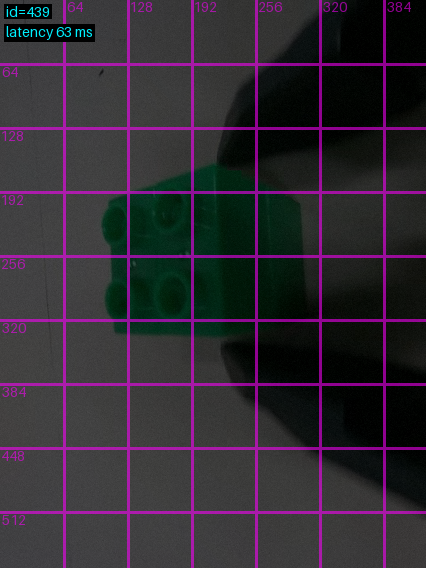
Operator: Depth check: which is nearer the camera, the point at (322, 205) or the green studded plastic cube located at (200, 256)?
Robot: The green studded plastic cube located at (200, 256)
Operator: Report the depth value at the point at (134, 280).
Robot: 0.086 meters
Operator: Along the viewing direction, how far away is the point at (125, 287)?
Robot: 0.085 meters
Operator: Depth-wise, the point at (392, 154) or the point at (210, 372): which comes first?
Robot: The point at (392, 154)
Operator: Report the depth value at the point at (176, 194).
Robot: 0.078 meters
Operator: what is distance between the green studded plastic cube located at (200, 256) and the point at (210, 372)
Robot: 0.061 meters
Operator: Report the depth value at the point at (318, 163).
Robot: 0.098 meters
